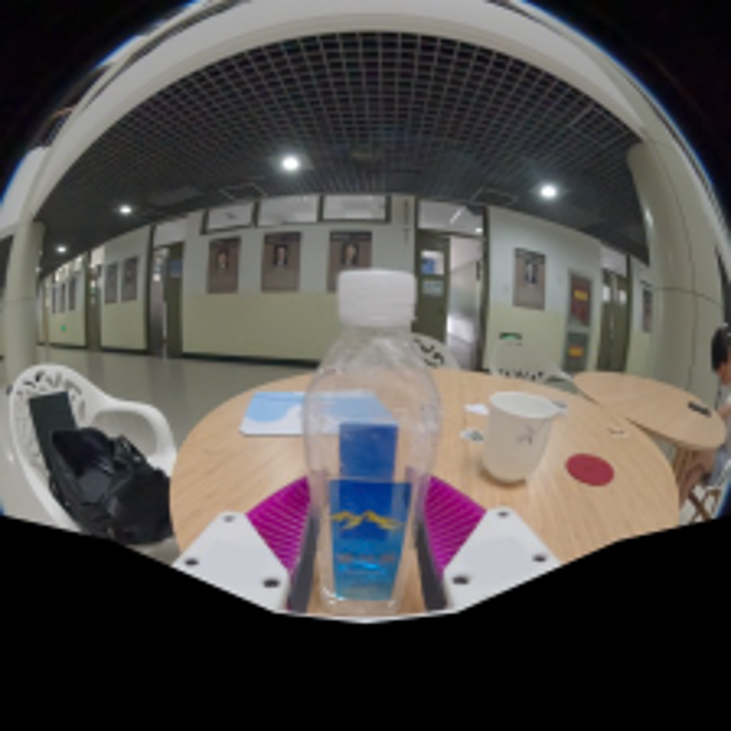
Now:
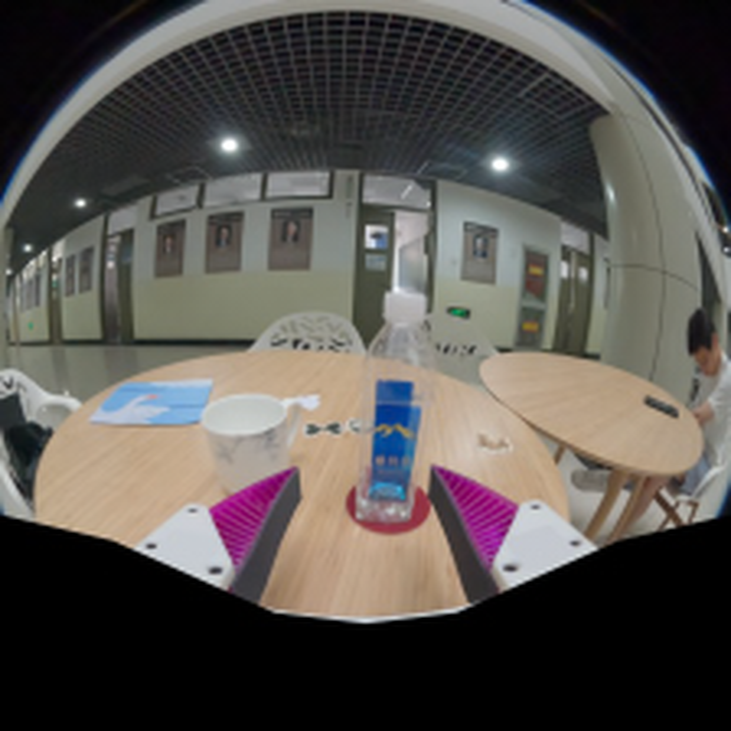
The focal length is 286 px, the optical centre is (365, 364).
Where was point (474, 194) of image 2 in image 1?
[523, 220]
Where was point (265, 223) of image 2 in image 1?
[324, 245]
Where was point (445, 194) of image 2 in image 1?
[496, 220]
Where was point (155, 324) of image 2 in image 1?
[205, 339]
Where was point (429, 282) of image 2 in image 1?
[482, 308]
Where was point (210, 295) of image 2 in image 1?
[266, 314]
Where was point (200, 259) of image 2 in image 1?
[256, 277]
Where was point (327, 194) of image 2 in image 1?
[385, 218]
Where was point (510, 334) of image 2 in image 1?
[559, 359]
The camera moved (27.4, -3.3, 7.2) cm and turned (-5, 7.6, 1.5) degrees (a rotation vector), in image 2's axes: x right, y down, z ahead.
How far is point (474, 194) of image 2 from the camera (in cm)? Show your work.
Same point in image 1: (523, 220)
Lens distortion: too large to triangulate
Depth by eye ≈ 362.0 cm
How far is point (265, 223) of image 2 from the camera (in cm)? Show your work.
Same point in image 1: (324, 245)
Lens distortion: too large to triangulate
Depth by eye ≈ 354.8 cm
